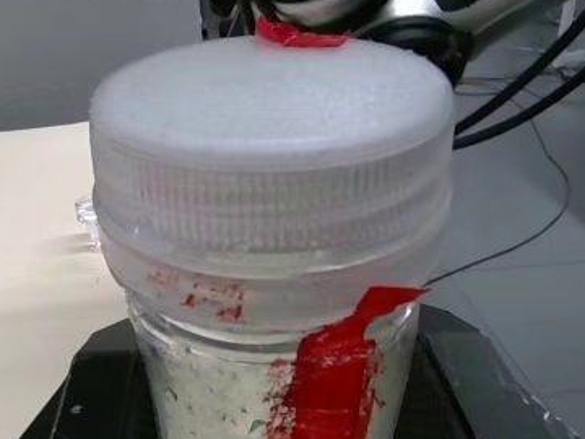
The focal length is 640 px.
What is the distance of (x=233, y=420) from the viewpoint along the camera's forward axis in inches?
2.67

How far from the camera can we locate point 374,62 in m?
0.07

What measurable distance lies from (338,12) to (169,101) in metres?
0.25

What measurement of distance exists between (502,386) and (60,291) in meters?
0.34

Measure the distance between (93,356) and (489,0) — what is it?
27.9 cm

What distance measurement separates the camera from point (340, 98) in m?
0.06

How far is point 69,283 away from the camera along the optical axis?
373 mm

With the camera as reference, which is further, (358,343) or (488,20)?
(488,20)

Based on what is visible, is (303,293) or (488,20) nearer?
(303,293)

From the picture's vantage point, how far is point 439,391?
0.07 m

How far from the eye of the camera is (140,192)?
5.7cm

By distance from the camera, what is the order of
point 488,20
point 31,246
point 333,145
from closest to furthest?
1. point 333,145
2. point 488,20
3. point 31,246

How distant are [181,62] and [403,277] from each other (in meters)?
0.03

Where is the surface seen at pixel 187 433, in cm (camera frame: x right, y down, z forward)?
(-1.2, 2.4, 7.1)

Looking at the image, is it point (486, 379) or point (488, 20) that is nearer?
point (486, 379)

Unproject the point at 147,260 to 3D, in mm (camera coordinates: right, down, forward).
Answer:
(-14, 4, 60)

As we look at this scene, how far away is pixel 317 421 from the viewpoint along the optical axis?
0.220 ft

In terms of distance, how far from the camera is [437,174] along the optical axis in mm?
62

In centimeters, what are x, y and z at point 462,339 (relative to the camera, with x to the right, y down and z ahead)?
(1.9, 1.4, 7.5)

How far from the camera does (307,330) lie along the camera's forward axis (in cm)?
6.1

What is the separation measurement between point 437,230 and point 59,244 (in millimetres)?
391

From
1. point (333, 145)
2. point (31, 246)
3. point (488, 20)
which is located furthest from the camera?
point (31, 246)
